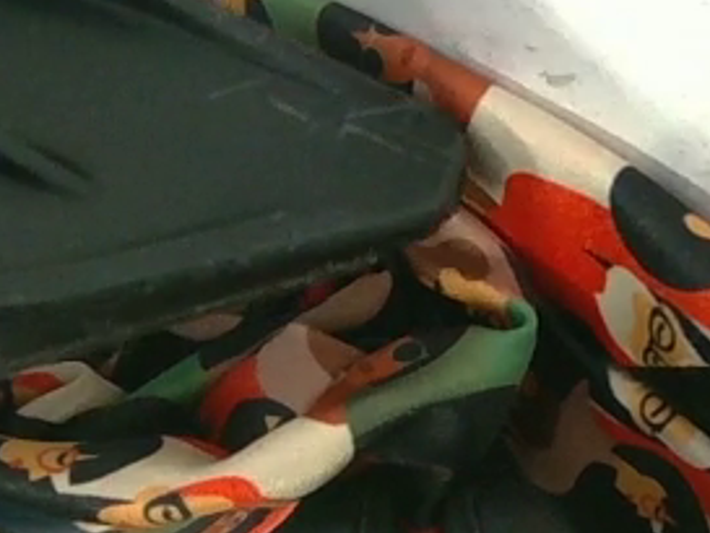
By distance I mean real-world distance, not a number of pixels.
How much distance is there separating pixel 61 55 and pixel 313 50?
0.028m

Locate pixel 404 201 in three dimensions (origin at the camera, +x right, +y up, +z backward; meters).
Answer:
(0.005, 0.006, -0.103)

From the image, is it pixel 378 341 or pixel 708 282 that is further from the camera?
pixel 378 341

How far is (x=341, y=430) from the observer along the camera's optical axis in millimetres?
104

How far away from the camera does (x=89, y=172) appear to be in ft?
0.325

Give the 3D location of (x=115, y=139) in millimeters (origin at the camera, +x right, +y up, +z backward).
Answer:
(-21, 11, -102)

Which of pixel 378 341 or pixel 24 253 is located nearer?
pixel 24 253

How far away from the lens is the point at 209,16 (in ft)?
0.356

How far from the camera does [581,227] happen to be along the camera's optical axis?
10.2 cm

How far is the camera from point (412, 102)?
0.110 m

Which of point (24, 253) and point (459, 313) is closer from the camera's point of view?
point (24, 253)

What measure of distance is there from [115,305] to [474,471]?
43 millimetres

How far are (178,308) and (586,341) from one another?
1.54 inches

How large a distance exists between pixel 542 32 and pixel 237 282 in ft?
0.116

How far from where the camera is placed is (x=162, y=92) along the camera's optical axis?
0.105m

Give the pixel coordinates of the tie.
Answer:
(648,336)

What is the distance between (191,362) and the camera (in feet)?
0.383

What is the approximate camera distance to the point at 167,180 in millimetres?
100
